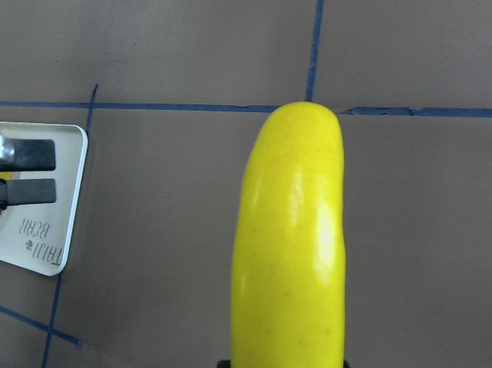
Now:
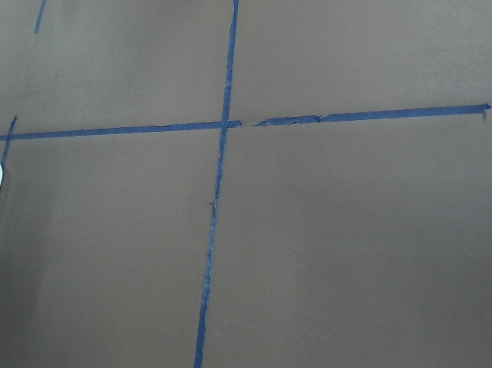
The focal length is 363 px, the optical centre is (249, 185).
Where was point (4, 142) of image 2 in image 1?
[87, 110]
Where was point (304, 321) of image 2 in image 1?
[380, 315]
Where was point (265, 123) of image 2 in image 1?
[351, 112]
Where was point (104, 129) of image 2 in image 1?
[183, 104]
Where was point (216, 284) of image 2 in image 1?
hidden
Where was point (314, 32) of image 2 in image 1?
[415, 11]
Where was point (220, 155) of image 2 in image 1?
hidden
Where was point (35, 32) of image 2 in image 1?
out of view
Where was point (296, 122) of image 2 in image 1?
[386, 113]
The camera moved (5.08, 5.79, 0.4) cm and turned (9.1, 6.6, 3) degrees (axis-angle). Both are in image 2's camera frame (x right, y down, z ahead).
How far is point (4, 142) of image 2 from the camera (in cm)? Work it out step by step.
In image 1: (87, 110)
Lens distortion: small
Without the rotation = (87, 110) rotated by (-9.1, -6.6, -3) degrees = (35, 176)
Shift in y = 176 - 142 = 34 px
Pixels from centre = 176 - 185 = -9 px
Depth = (focal length × move down - pixels from centre × move ahead) / shift = (363 × 5.79 - (-9) × 0.4) / 34 = (2101.77 - (-3.6)) / 34 = 2105.37 / 34 = 61.9 cm
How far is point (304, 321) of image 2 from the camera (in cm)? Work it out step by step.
In image 1: (380, 315)
Lens distortion: small
Without the rotation = (380, 315) rotated by (-9.1, -6.6, -3) degrees = (350, 372)
Shift in y = 372 - 321 = 51 px
Pixels from centre = 372 - 185 = 187 px
Depth = (focal length × move down - pixels from centre × move ahead) / shift = (363 × 5.79 - 187 × 0.4) / 51 = (2101.77 - 74.8) / 51 = 2026.97 / 51 = 39.7 cm
